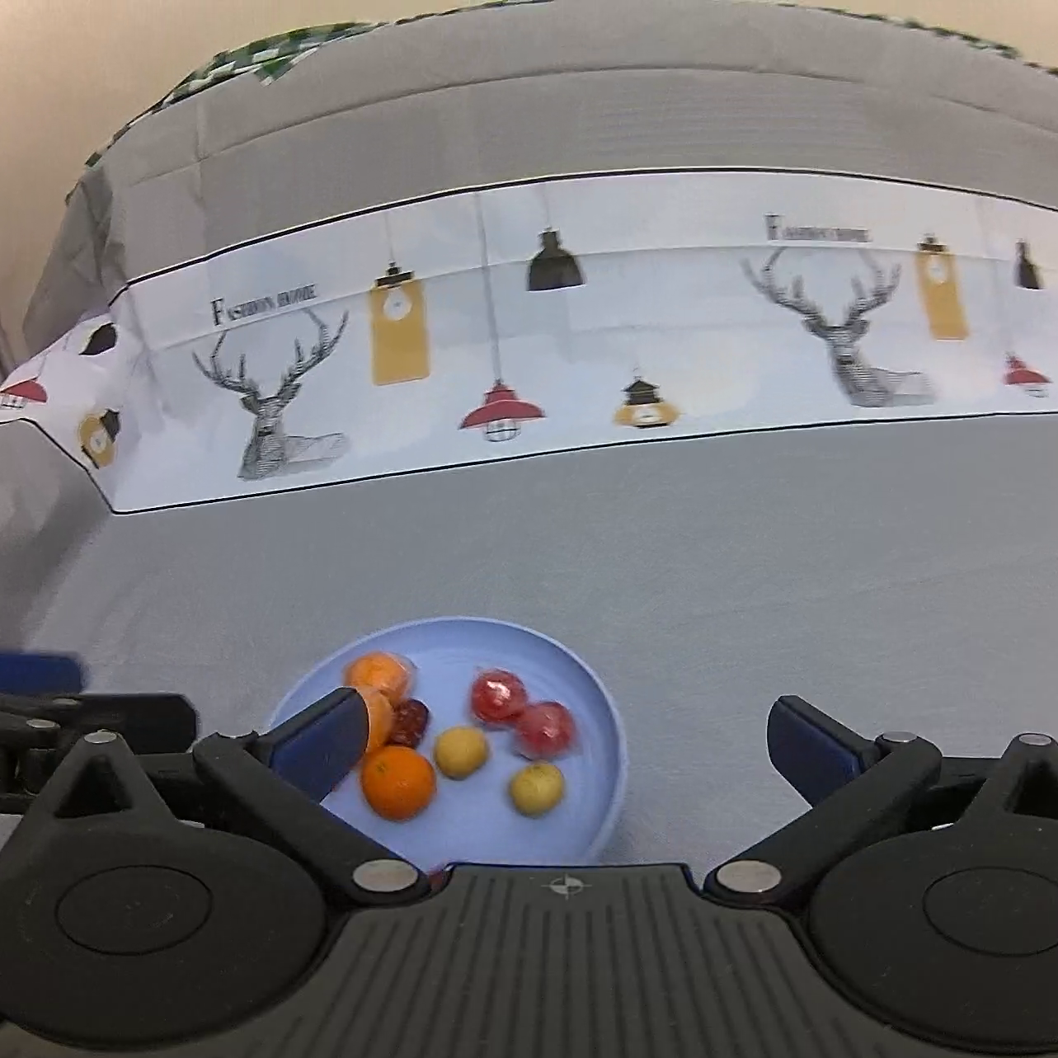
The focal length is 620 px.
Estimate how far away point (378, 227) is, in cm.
56.3
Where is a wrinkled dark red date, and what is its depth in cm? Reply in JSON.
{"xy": [411, 716], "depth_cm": 31.1}
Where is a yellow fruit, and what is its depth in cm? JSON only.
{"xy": [461, 750], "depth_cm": 29.5}
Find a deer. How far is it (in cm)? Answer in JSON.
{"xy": [274, 452], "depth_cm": 57.8}
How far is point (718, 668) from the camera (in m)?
0.347
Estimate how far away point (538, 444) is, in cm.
55.0
